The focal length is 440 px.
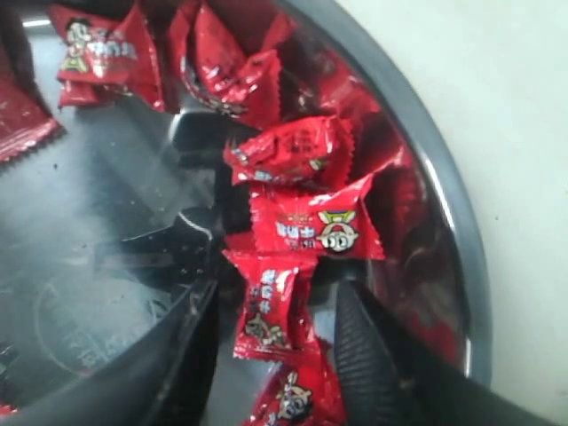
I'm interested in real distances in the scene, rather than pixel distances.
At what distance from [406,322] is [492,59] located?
9.0 cm

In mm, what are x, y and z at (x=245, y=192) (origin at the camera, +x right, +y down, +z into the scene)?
(-12, -1, 141)

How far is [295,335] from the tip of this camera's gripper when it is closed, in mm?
18

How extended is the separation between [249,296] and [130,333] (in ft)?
0.145

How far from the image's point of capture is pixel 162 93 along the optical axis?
0.122 m

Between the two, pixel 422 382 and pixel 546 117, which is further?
pixel 546 117

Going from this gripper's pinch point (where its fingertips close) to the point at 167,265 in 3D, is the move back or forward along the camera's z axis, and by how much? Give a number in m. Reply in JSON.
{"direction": "forward", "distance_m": 0.023}

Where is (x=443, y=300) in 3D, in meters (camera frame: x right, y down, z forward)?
(0.044, 0.029, 0.120)

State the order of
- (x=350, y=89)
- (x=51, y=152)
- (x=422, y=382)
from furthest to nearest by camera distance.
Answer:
(x=51, y=152) > (x=350, y=89) > (x=422, y=382)

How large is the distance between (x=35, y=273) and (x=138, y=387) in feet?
0.298

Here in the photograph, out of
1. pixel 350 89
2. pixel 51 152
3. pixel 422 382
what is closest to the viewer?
pixel 422 382

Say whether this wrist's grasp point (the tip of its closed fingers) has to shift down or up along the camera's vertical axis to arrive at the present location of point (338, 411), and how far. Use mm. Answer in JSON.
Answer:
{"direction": "down", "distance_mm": 35}

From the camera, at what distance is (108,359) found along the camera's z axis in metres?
0.145

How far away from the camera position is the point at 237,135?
128 millimetres

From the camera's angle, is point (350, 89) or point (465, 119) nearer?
point (350, 89)

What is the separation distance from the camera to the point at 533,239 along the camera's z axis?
0.156 m

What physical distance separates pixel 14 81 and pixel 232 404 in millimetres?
122

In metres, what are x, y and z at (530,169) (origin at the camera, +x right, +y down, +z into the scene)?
(0.085, -0.009, 0.152)

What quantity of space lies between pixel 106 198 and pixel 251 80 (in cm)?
6.1

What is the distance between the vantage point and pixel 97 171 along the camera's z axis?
137mm

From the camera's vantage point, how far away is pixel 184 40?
117 mm

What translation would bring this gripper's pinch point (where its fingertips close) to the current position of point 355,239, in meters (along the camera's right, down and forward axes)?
(0.022, -0.019, 0.011)

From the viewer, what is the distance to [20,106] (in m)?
0.126

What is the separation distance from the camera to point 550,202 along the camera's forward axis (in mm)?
155

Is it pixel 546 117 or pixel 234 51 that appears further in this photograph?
pixel 546 117

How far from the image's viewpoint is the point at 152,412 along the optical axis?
0.060m

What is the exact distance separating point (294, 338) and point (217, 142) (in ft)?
0.214
